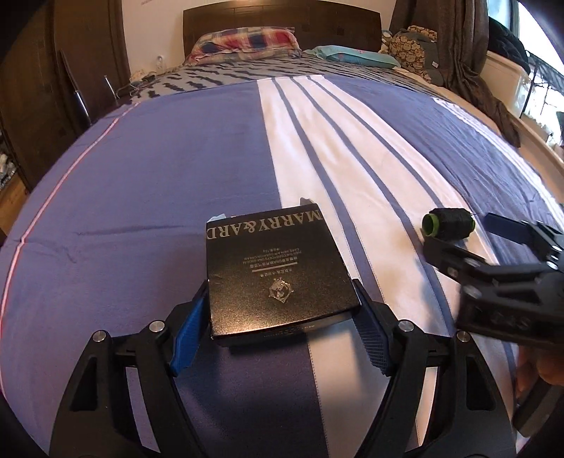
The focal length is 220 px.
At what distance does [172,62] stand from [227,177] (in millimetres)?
1686

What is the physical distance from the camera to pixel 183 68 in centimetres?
89.7

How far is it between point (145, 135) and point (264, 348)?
36.8 centimetres

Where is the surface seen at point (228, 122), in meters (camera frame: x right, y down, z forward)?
(-0.082, -0.161, 0.298)

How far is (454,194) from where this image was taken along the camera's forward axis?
0.606 ft

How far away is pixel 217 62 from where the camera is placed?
2.946 feet

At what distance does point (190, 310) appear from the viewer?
0.272 feet

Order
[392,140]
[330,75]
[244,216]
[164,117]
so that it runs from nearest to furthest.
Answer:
[244,216] → [392,140] → [164,117] → [330,75]

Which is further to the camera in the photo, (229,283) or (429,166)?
(429,166)

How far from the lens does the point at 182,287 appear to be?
12.8 centimetres

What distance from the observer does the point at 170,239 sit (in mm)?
153

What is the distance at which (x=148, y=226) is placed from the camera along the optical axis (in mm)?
162

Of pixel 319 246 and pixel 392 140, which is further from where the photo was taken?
pixel 392 140

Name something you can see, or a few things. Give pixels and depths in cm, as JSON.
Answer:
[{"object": "bed", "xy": [141, 169], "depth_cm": 22.1}, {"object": "black box", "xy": [279, 271], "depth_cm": 10.3}]

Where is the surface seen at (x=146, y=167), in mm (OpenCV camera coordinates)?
(-167, -73, 222)

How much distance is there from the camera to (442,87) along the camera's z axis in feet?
2.799

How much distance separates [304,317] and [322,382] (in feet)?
0.145

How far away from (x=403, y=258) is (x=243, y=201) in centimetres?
13.5
